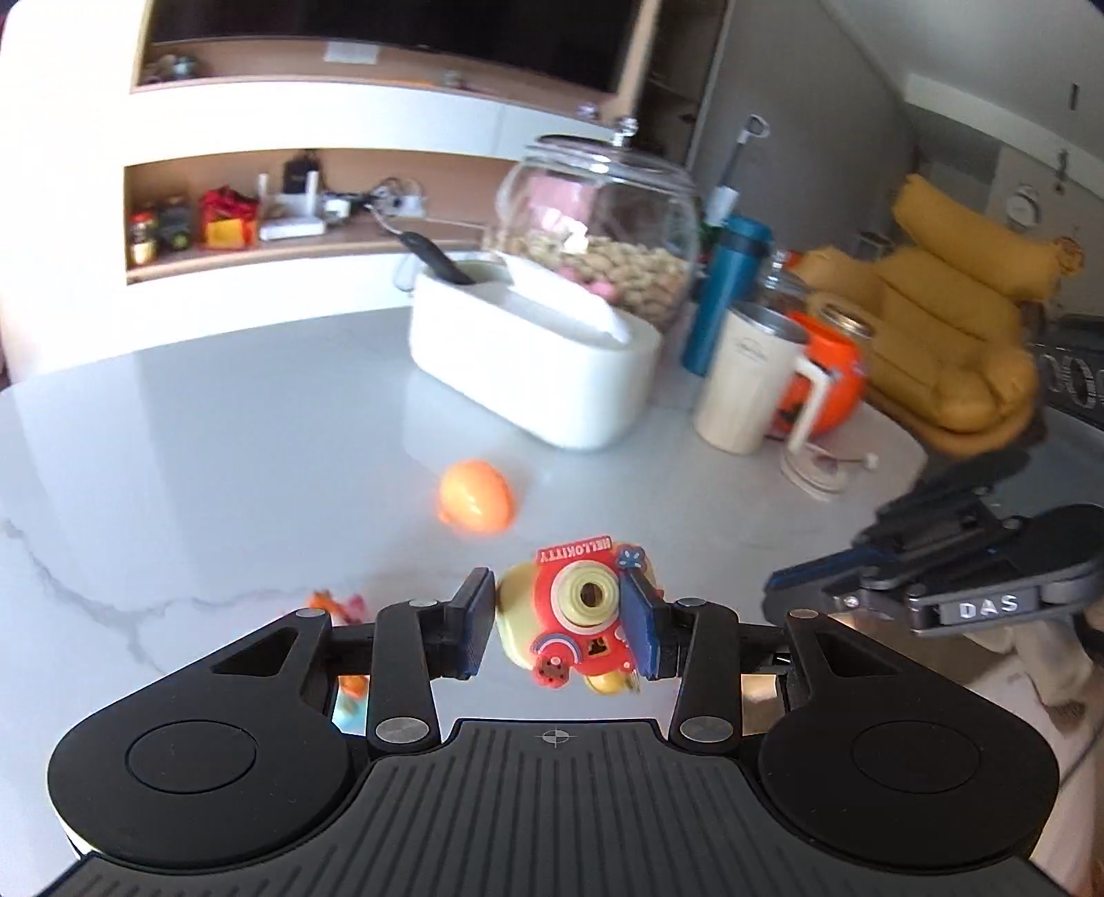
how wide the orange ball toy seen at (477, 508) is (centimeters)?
5.5
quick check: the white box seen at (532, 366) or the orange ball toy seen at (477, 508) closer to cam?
orange ball toy
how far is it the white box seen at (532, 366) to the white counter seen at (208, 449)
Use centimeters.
27.0
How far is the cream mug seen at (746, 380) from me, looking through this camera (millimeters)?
458
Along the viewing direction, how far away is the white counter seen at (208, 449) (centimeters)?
33.6
